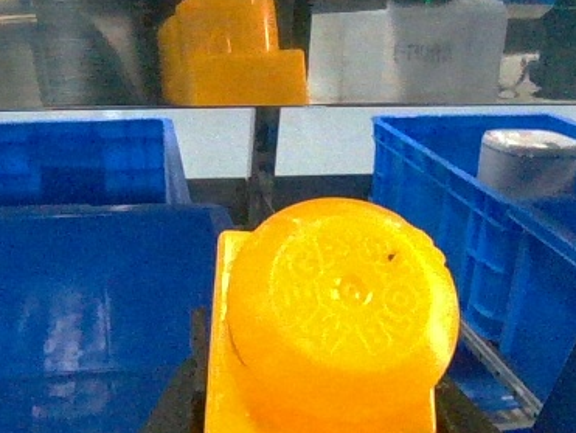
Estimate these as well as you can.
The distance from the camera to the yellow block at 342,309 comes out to 0.07 metres.
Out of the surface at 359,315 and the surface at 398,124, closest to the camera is the surface at 359,315.
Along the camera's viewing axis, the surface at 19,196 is 0.95 metres out.
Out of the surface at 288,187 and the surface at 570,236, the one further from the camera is the surface at 288,187.
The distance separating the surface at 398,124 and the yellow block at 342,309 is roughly 1.00 metres.
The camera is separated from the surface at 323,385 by 0.07 metres.
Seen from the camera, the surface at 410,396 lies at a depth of 0.07 metres.
